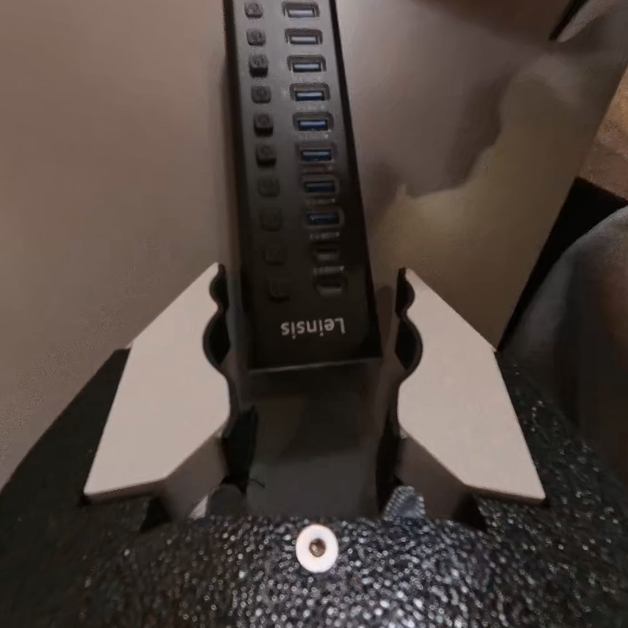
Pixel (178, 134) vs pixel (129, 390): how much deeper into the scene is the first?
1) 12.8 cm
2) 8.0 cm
2

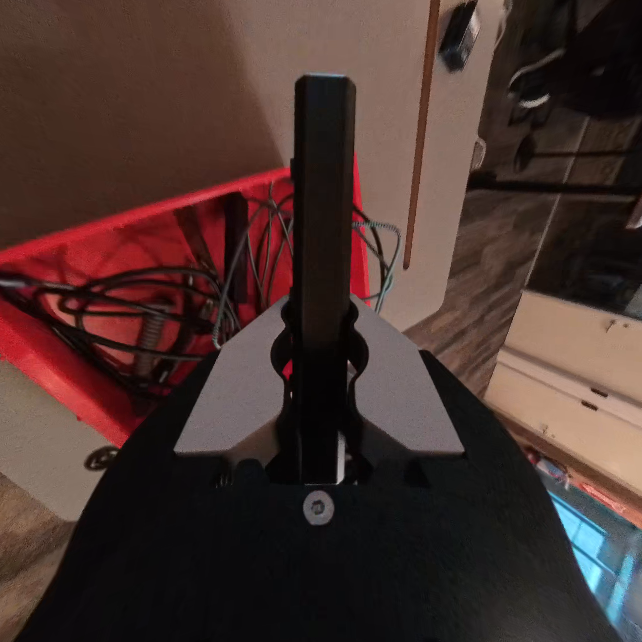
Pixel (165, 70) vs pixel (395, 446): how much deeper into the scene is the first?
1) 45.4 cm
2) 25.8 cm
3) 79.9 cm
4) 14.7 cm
4

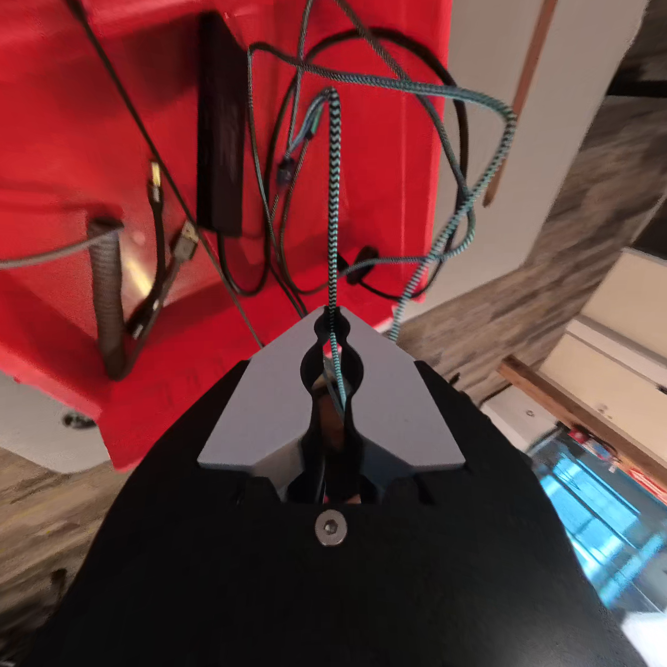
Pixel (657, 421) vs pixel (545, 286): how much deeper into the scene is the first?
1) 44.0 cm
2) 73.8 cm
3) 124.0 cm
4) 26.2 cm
2

